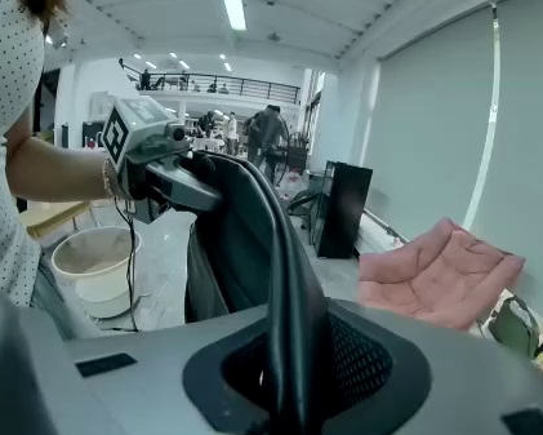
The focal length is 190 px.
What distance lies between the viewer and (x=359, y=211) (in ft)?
6.17

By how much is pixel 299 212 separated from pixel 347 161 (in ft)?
3.26

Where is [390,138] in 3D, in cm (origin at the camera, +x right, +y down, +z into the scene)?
(129.9, -88.2, 181.2)

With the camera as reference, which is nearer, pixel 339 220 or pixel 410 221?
pixel 410 221

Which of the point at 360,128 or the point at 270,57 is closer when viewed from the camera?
the point at 360,128

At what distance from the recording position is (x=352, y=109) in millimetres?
2369

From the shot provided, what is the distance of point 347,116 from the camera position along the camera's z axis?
2.53 meters

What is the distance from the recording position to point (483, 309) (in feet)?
1.70

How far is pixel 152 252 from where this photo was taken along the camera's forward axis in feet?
6.18

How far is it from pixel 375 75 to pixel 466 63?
1489mm

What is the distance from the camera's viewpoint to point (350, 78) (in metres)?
2.45

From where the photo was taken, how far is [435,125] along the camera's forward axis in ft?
3.81

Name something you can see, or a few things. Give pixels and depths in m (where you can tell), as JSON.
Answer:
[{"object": "black strap", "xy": [280, 300]}, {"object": "pink chair", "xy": [440, 273], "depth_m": 0.907}]

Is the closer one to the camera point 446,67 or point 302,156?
point 446,67

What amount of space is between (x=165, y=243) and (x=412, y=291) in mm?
2249

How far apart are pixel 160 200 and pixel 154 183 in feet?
0.09

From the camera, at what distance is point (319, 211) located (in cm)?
209.2

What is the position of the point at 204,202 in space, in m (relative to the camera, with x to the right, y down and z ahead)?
(-0.074, -0.016, 0.217)
